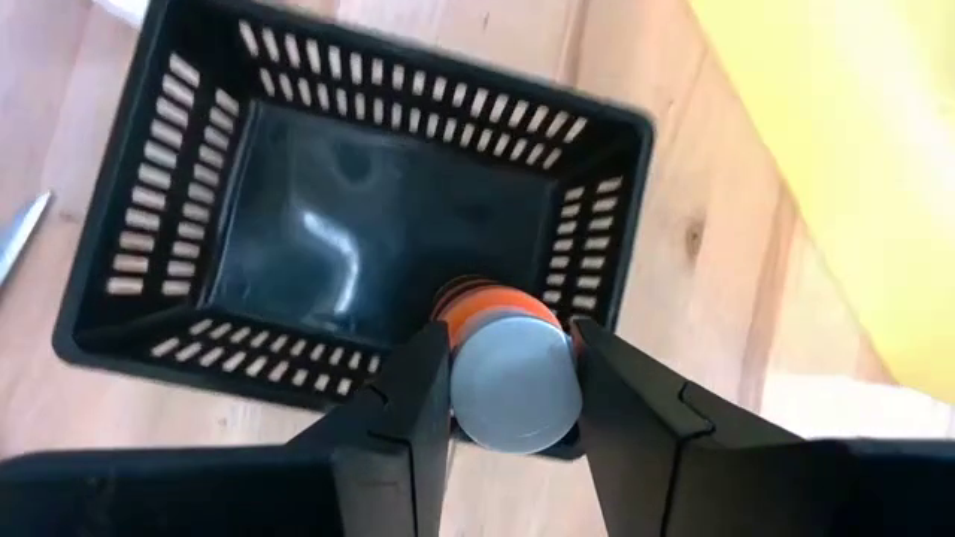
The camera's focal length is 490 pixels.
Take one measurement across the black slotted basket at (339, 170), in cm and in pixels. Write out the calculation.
Physical size ≈ 15.3 cm
Edges: (102, 166), (618, 306)
Size in the image = √((618 - 102)² + (306 - 166)²) = 535 px
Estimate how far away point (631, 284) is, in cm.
21.0
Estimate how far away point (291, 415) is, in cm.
18.8
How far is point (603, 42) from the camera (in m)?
0.212
